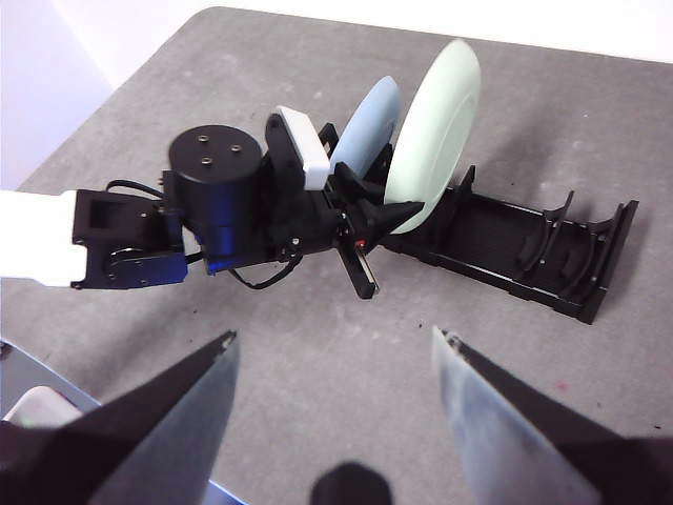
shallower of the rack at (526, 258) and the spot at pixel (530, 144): the rack at (526, 258)
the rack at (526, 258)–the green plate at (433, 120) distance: 24.9 centimeters
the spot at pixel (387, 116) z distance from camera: 52.8 centimeters
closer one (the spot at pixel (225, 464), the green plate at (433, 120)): the green plate at (433, 120)
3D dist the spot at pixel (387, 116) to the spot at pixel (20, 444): 51.2 centimeters
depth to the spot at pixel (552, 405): 9.2 centimeters
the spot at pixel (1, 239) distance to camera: 32.2 centimeters
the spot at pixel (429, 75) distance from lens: 39.2 centimeters
